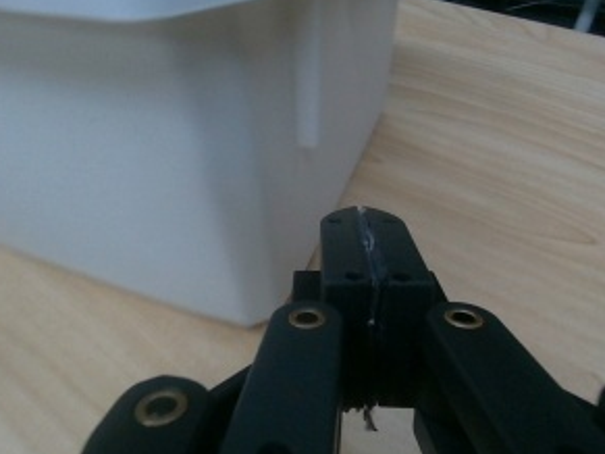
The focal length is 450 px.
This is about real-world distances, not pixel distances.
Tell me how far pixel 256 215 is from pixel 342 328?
5.9 cm

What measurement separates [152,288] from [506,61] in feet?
0.818

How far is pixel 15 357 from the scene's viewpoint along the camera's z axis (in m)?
0.161

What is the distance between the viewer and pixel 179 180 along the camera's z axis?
0.368 ft

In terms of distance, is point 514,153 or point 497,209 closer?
point 497,209

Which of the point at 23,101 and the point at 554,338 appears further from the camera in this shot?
the point at 554,338

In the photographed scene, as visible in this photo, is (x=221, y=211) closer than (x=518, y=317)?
Yes

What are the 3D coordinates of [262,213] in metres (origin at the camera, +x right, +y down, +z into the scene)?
(-0.011, -0.004, 0.123)

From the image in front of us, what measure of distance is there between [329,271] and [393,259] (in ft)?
0.042

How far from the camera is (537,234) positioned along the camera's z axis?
18.7cm

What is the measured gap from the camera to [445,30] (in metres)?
0.310

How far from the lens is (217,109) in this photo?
0.322ft

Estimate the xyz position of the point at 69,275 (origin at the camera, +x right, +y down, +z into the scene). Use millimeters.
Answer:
(-94, 20, 184)

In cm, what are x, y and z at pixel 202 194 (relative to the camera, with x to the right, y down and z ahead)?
(-2.5, -0.8, 11.3)

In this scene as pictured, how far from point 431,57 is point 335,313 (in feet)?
0.845

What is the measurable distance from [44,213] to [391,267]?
4.85 inches

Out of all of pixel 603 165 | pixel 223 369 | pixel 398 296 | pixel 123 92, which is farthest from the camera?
pixel 603 165

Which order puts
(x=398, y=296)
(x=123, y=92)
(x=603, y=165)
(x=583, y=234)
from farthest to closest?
(x=603, y=165) > (x=583, y=234) > (x=123, y=92) > (x=398, y=296)

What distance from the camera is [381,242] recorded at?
9.2cm

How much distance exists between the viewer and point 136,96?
9.8 cm

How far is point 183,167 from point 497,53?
0.255 m

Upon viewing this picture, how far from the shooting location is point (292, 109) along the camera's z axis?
0.404ft

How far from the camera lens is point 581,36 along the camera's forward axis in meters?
0.297
